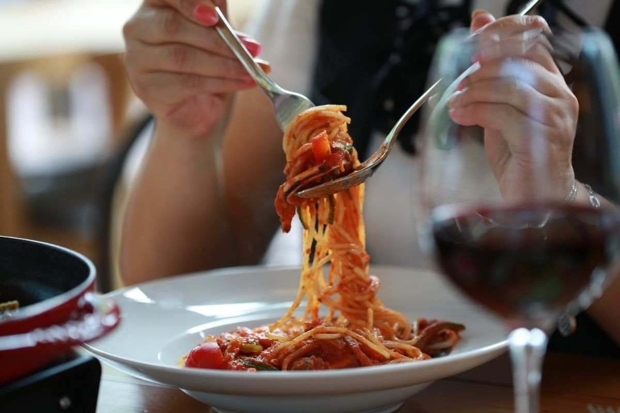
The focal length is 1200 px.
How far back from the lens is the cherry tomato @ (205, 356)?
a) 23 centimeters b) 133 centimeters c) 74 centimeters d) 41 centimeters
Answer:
c)
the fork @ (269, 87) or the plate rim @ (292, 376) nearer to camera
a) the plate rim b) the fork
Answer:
a)
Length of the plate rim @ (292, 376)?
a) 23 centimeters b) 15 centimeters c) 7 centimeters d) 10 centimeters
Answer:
a)
